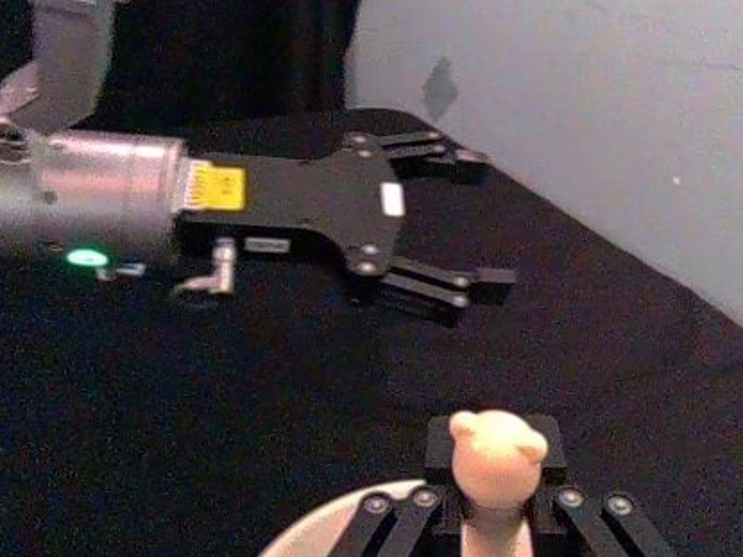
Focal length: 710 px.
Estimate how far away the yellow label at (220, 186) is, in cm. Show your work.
Actual size ≈ 2.2 cm
Endpoints: (193, 185), (245, 188)
Size in pixels = √((245 - 193)² + (188 - 185)²) = 52 px
Distance from the camera = focal length · actual size / size in pixels = 710 · 2.2 / 52 = 30.0 cm
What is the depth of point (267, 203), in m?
0.311
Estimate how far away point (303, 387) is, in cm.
40.3
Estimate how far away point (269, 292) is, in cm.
48.4
